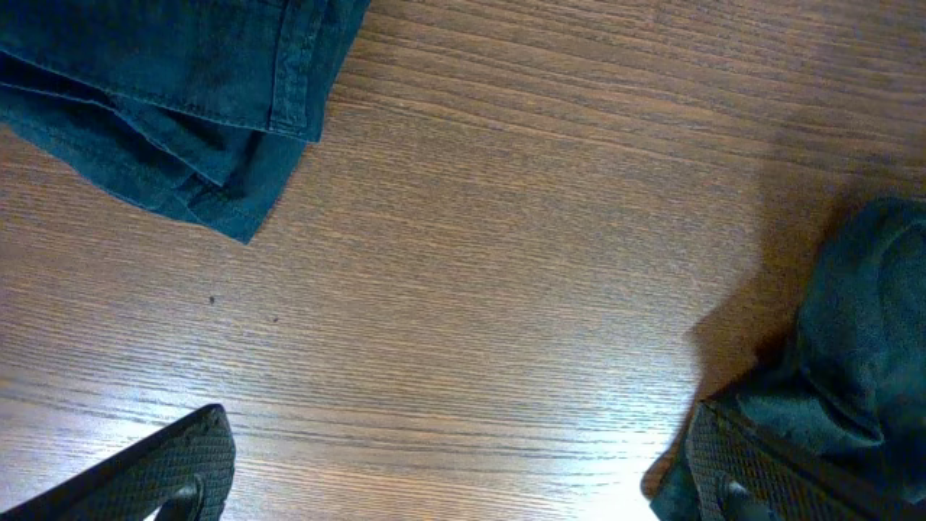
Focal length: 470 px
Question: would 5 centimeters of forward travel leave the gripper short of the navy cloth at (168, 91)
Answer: yes

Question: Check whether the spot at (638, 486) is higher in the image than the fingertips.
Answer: No.

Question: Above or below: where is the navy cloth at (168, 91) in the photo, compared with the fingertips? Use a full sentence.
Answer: In the photo, the navy cloth at (168, 91) is above the fingertips.

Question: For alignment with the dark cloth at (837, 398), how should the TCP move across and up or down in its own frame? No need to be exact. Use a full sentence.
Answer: It's 0.17 meters to the right and 0.08 meters down in the gripper's frame.

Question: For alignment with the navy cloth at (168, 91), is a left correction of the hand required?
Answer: yes

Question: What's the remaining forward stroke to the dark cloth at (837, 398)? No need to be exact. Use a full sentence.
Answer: Only counting the approach direction, the dark cloth at (837, 398) is forward of the fingertip plane by 0.09 meters.

